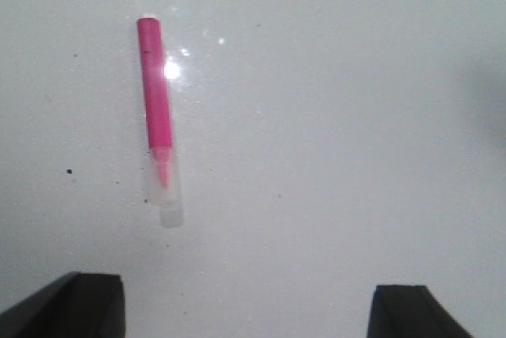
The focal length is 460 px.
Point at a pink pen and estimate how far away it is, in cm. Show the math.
Position in the image: (150, 27)
Endpoints: (145, 111), (169, 109)
Size in the image = √((169 - 145)² + (111 - 109)²) = 24 px
Actual size ≈ 1.6 cm
Distance = focal length · actual size / size in the image = 460 · 1.6 / 24 = 30.7 cm
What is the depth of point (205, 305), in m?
0.288
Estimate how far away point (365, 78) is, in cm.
33.0
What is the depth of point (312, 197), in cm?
30.8
